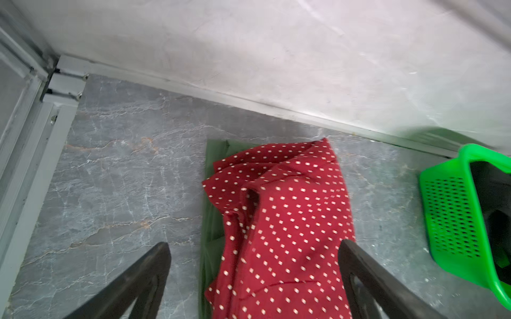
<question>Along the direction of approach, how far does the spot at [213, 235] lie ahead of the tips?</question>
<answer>It's 10.1 cm.</answer>
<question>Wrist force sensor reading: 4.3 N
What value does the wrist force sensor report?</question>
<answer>The wrist force sensor reports 4.3 N.</answer>
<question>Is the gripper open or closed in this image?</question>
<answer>The gripper is open, with a wide gap between its two dark fingers.</answer>
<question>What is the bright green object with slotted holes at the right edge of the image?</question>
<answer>It is a plastic basket with perforated sides.</answer>
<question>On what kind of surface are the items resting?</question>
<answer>The items are resting on a flat grey surface with a mottled, stone-like appearance.</answer>
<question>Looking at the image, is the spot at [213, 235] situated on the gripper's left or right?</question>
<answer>The answer is left.</answer>
